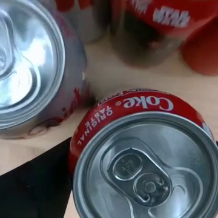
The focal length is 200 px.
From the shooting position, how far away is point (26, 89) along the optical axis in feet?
0.26

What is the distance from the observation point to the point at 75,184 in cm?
7.3

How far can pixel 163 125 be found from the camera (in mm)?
74

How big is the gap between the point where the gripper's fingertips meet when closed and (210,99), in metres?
0.15

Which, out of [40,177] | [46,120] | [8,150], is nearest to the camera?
[40,177]

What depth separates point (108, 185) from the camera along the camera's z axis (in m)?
0.07

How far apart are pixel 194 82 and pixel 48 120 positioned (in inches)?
7.05

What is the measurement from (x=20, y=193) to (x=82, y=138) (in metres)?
0.03

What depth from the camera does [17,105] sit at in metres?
0.08

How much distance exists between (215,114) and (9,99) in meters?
0.21

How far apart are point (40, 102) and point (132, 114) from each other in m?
0.04

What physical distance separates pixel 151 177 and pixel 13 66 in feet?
0.22

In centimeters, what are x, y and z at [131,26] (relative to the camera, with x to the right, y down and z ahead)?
(1.4, -5.0, 11.8)

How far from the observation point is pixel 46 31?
0.251 ft

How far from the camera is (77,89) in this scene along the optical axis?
3.64 inches

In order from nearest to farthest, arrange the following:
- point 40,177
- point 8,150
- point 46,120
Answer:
1. point 40,177
2. point 46,120
3. point 8,150

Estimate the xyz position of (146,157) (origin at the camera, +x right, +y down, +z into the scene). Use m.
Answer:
(0.014, 0.018, 0.072)

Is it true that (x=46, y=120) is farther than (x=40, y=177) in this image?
Yes

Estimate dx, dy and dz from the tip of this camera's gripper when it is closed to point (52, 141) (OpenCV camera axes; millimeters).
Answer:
(-81, 17, 114)

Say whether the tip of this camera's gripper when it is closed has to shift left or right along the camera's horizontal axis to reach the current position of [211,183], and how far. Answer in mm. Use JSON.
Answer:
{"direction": "right", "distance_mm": 21}

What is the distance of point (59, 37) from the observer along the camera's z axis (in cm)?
7.7

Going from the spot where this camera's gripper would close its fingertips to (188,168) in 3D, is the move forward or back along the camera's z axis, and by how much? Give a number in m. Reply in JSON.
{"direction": "back", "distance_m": 0.034}

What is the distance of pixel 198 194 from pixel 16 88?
3.22 inches

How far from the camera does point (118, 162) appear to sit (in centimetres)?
7.1

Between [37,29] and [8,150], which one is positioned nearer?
[37,29]

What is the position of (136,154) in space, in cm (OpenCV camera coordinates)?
(1.0, 1.7, 7.1)
